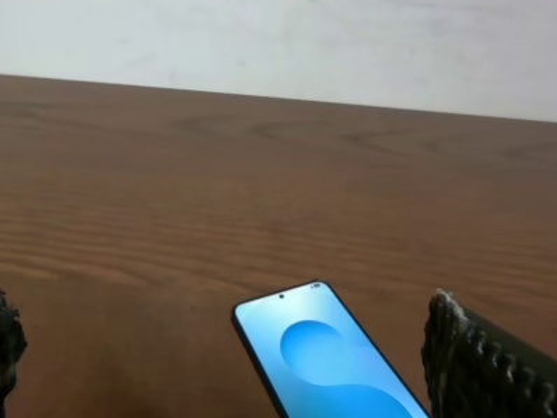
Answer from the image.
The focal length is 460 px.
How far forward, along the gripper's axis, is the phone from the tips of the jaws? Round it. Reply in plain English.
Something like 11 centimeters.

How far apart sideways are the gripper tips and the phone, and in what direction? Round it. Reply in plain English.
Maybe 6 centimeters right.

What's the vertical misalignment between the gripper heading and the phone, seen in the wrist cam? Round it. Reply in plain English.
Estimate: 15 centimeters down.

